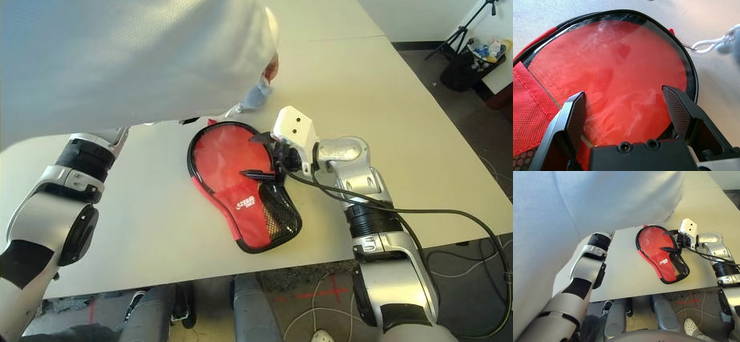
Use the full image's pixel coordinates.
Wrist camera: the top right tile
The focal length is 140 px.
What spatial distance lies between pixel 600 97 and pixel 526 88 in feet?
0.210

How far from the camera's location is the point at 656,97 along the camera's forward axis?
13.5 centimetres

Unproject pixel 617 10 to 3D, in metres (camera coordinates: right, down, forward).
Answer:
(-0.008, -0.093, 0.172)

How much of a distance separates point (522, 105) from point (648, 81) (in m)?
0.112

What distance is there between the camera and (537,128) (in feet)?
0.346

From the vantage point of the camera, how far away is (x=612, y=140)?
0.116 metres

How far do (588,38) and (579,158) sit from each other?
0.387ft

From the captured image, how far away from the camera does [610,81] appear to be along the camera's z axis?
0.137m

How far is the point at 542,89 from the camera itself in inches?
4.82

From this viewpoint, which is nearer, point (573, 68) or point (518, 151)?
point (518, 151)

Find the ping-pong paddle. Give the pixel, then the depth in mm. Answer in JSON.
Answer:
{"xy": [615, 74], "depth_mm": 140}

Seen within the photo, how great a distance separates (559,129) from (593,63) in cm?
7.9

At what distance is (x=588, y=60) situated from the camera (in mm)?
143

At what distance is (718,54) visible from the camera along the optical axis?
6.92 inches

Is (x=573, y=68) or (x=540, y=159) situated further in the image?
(x=573, y=68)

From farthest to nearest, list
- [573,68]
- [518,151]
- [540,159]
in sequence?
[573,68]
[518,151]
[540,159]

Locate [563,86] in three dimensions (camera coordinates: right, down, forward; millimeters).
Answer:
(-56, 1, 128)

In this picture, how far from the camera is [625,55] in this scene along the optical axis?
0.495 ft
